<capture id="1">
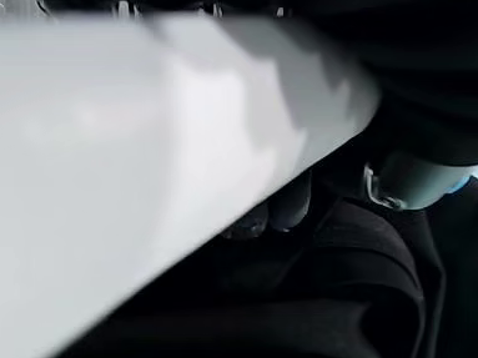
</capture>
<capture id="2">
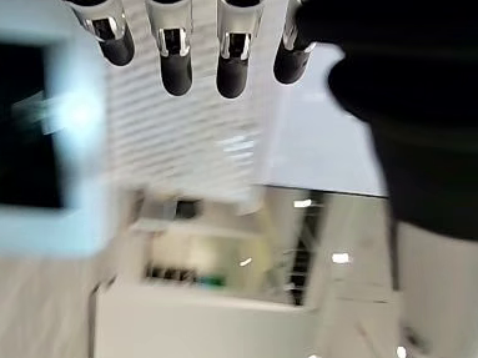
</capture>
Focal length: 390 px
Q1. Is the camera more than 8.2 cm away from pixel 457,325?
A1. yes

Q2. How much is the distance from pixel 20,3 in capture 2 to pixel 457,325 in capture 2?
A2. approximately 34.3 cm

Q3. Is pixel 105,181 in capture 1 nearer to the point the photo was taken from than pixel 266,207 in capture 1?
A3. yes

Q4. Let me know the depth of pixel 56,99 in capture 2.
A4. approximately 32.5 cm

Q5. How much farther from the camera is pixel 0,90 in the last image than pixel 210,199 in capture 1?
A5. 24.2 cm

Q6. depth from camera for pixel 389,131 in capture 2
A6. approximately 8.6 cm

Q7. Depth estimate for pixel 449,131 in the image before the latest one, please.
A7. approximately 8.1 cm

